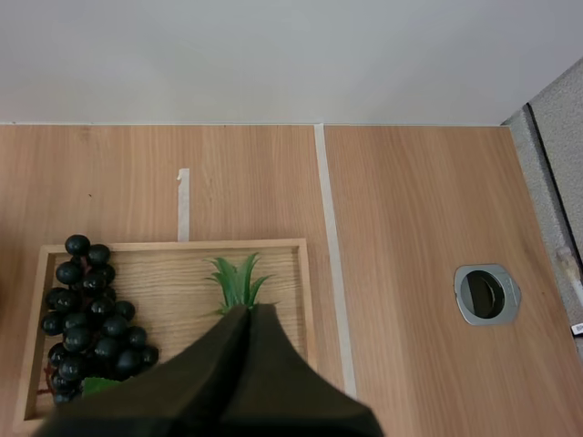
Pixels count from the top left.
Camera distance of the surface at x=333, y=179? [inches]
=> 16.8 in
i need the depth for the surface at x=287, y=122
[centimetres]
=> 44.1 cm
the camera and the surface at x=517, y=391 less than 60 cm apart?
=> yes
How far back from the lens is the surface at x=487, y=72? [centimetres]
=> 37.6 cm
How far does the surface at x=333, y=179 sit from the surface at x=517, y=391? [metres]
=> 0.309 m
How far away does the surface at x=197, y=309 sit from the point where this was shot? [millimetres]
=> 355 mm
